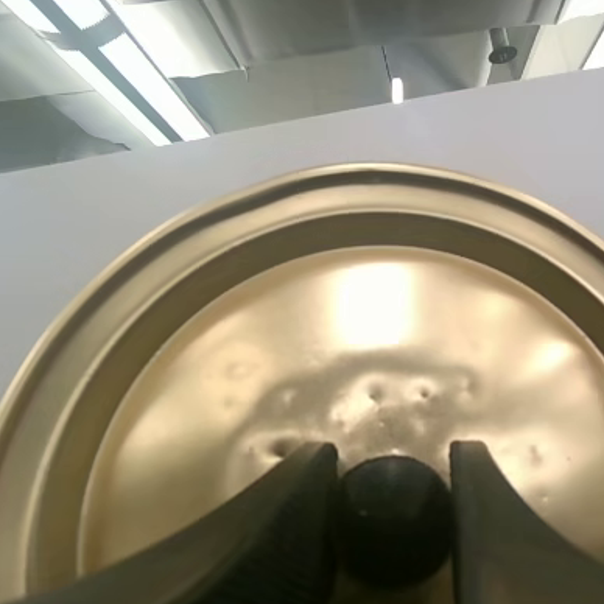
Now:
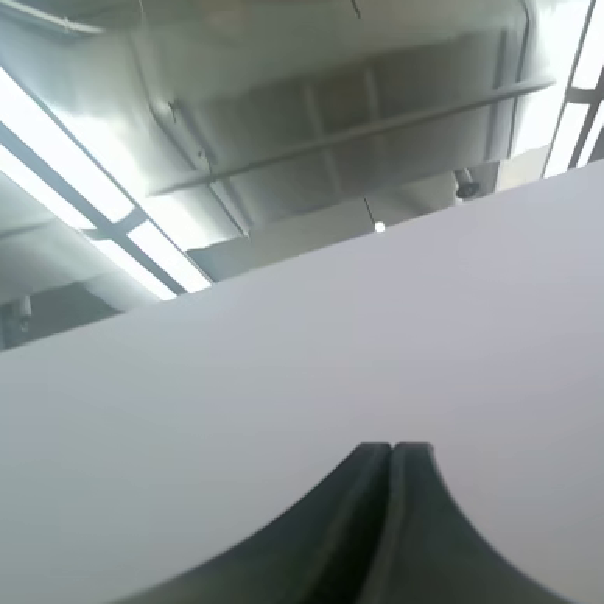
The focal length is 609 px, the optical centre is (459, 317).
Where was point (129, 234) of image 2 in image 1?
[102, 47]
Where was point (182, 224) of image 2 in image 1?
[167, 45]
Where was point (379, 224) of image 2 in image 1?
[396, 82]
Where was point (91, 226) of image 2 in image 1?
[54, 30]
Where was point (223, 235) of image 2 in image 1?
[216, 66]
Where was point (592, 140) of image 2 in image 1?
out of view
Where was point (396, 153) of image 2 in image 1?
out of view
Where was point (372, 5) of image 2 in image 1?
out of view
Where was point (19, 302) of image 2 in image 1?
out of view
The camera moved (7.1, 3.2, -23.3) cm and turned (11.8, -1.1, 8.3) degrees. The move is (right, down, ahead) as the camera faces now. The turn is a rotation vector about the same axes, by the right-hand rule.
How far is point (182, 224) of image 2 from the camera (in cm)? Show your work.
In image 1: (167, 45)
Lens distortion: small
Corrected for the turn = (167, 45) rotated by (-11.8, 1.1, -8.3) degrees = (173, 226)
Disparity in x = 173 − 182 = -9 px, too small to triangulate
Depth by eye ≈ 270.8 cm
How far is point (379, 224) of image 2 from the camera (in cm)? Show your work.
In image 1: (396, 82)
Lens distortion: small
Corrected for the turn = (396, 82) rotated by (-11.8, 1.1, -8.3) degrees = (388, 227)
Disparity in x = 388 − 379 = 9 px, too small to triangulate
Depth by eye ≈ 328.2 cm
